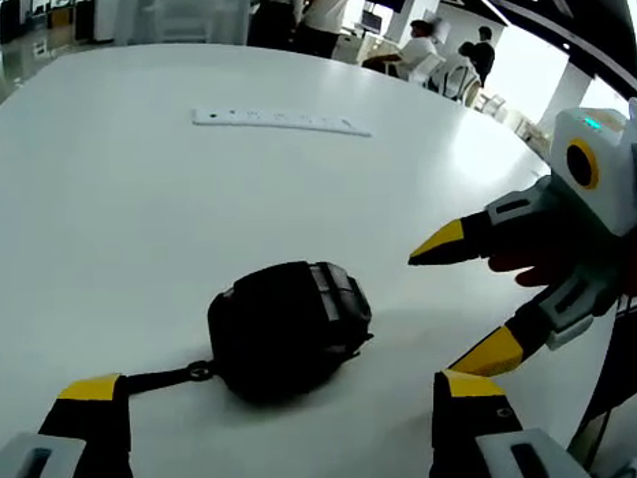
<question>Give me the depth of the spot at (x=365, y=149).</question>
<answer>It's 38.7 centimeters away.</answer>
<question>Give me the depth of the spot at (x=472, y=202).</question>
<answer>It's 38.8 centimeters away.</answer>
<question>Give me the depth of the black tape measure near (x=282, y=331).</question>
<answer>It's 11.9 centimeters away.</answer>
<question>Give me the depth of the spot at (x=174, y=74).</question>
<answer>It's 42.8 centimeters away.</answer>
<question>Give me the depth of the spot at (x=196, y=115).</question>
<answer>It's 33.7 centimeters away.</answer>
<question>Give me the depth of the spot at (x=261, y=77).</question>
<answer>It's 49.4 centimeters away.</answer>
